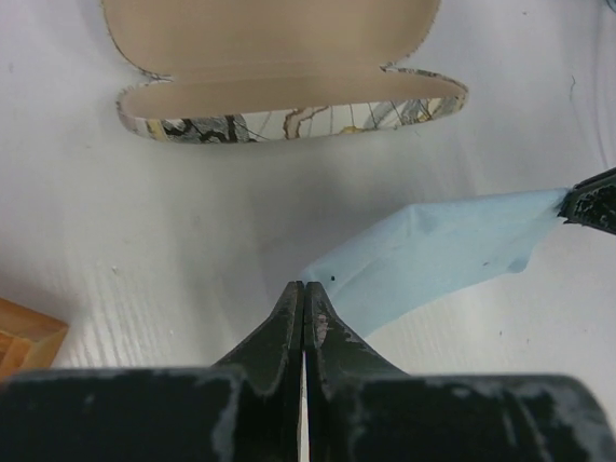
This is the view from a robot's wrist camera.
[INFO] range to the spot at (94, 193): 19.1 centimeters
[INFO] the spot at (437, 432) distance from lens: 3.0 centimeters
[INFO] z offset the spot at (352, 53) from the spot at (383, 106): 4.8 centimeters
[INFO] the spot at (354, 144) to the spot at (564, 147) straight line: 14.9 centimeters
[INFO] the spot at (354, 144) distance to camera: 23.0 centimeters
